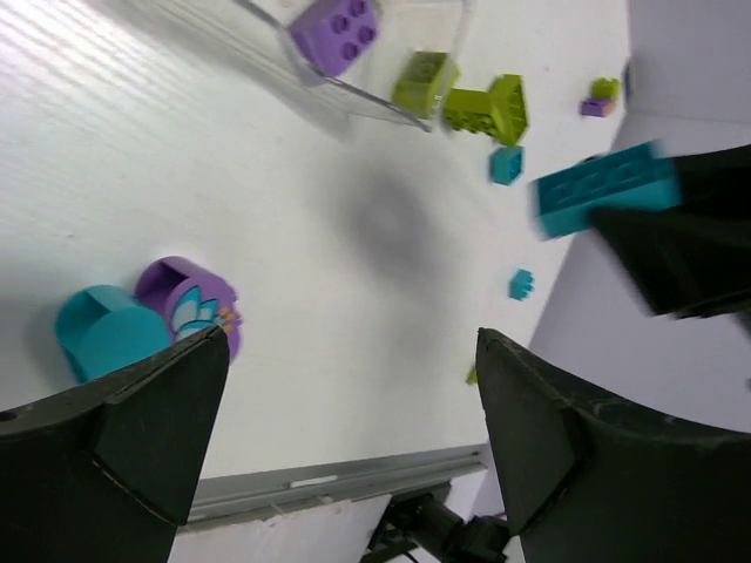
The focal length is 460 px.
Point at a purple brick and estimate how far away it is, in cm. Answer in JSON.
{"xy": [593, 106], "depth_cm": 63.6}
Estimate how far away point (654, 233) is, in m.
0.228
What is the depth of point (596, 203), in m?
0.227
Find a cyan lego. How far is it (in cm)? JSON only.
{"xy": [627, 178], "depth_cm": 22.8}
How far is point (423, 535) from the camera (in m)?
0.603
